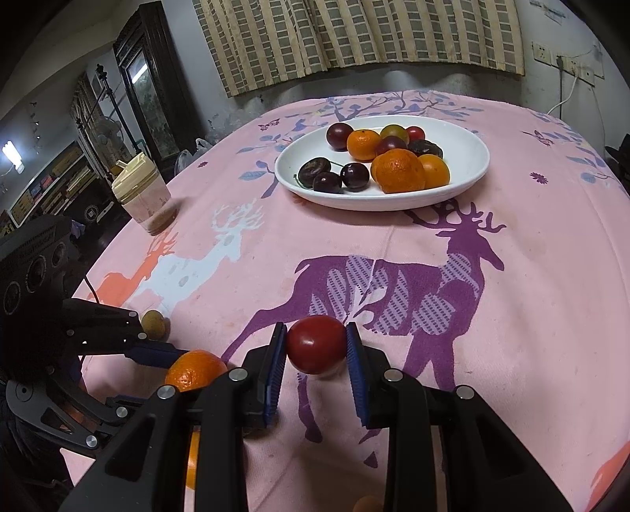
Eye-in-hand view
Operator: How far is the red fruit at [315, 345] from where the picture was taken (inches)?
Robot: 4 in.
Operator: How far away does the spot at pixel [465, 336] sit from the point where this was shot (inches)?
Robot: 5 in.
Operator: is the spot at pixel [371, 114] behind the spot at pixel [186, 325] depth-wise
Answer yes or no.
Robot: Yes.
